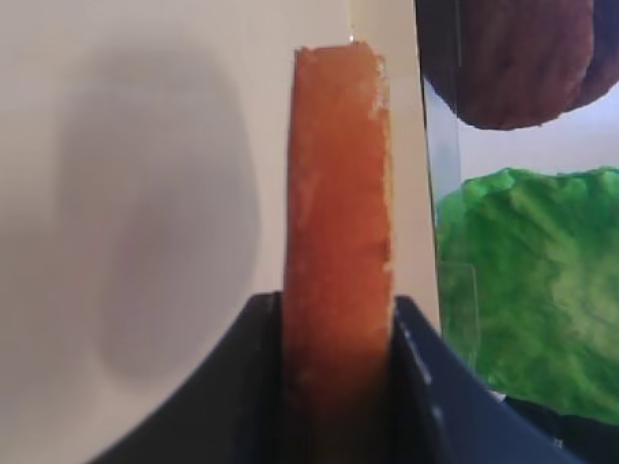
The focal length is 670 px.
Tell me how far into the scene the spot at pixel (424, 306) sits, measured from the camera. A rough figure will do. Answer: 11 inches
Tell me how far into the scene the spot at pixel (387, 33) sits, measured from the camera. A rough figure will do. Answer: 10 inches
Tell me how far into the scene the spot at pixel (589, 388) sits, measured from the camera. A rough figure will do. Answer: 12 inches
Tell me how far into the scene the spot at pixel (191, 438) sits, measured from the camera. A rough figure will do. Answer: 3 inches
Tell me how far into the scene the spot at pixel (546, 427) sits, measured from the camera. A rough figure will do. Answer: 18 inches
